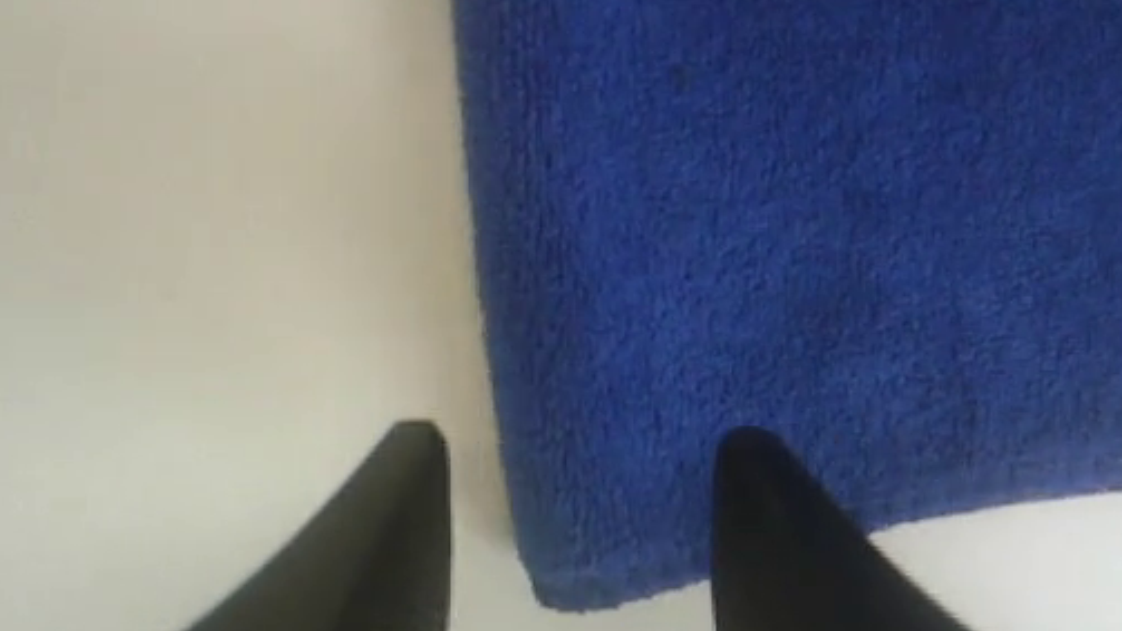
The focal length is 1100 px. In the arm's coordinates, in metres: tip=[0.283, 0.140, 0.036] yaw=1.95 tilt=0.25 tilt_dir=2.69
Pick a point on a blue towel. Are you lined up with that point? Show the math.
Blue towel: at (879, 43)
Going straight down, the gripper lands at: (534, 414)
Error right in the picture ≈ 0.047 m
Error up in the picture ≈ 0.050 m
Picture right, in the arm's axes = (cos(yaw), sin(yaw)) = (cos(1.95), sin(1.95)) = (-0.370, 0.929)
Picture up, in the arm's axes = (-sin(yaw), cos(yaw)) = (-0.929, -0.370)
Move = error right · picture right + error up · picture up = 0.047 · (-0.370, 0.929) + 0.050 · (-0.929, -0.370) = (-0.064, 0.025) m
Target = tip + move = (0.283, 0.140) + (-0.064, 0.025) = (0.219, 0.165) m
Distance to move = √((-0.064)² + 0.025²) = 0.069 m
Lined up (within 0.02 m)? 0.069 ≥ 0.02, so no
